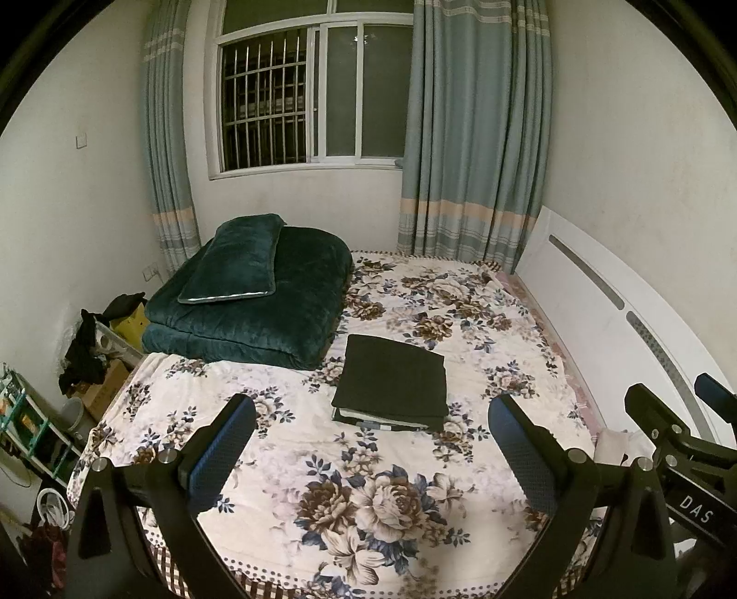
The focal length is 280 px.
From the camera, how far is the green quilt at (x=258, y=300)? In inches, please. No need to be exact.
30 inches

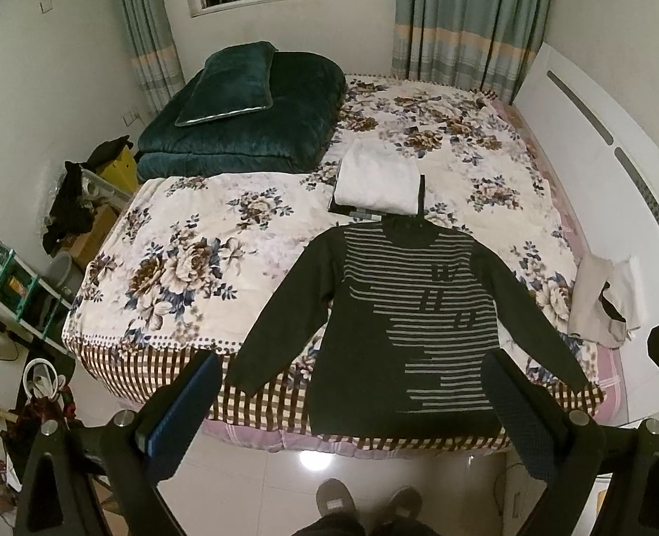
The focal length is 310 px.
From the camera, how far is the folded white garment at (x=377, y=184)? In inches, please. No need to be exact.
28 inches

